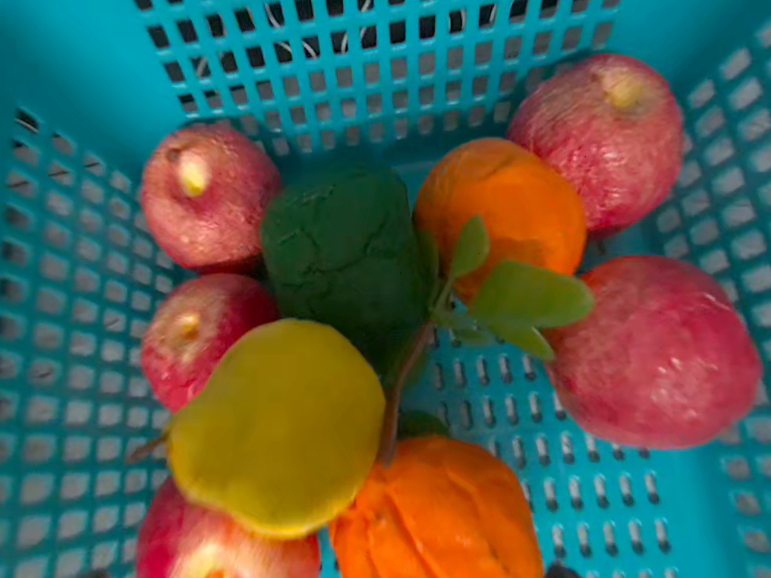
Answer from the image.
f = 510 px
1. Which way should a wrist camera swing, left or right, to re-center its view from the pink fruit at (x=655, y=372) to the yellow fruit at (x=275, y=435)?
left
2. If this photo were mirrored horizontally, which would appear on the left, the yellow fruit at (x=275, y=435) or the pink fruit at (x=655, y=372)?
the pink fruit
